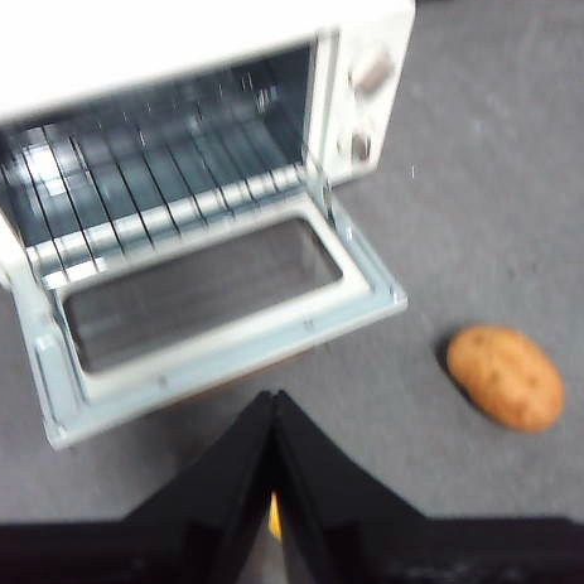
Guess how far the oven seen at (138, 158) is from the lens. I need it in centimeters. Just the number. 56.2
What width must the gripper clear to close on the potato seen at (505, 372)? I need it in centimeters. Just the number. 6.4
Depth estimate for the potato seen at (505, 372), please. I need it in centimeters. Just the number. 42.4
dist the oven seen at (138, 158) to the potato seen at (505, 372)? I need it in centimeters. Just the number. 38.4
